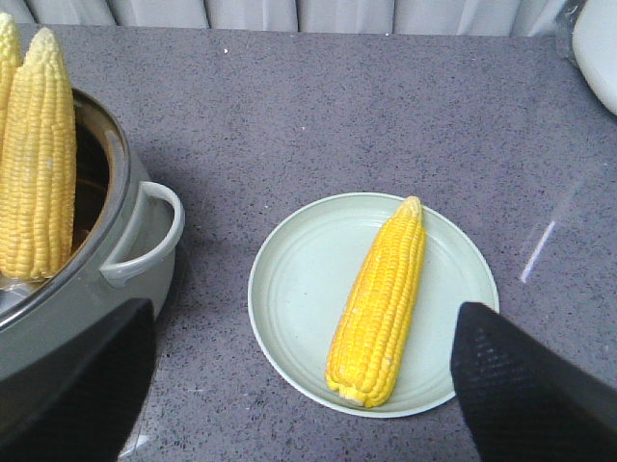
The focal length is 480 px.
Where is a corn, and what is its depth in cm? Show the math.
Pixel: (369, 339)
Endpoints: (351, 290), (412, 308)
Apparent span = sqrt((412 - 351)^2 + (308 - 290)^2) = 64 px
Physical span ≈ 4.7 cm
Distance from the camera = focal length * physical span / apparent span = 480 * 4.7 / 64 = 35.2 cm
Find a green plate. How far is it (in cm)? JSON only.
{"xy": [307, 264], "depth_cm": 41.6}
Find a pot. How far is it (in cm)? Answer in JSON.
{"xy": [129, 217], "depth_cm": 30.6}
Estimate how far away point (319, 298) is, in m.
0.40
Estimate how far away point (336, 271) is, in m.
0.41
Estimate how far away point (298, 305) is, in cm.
39.5
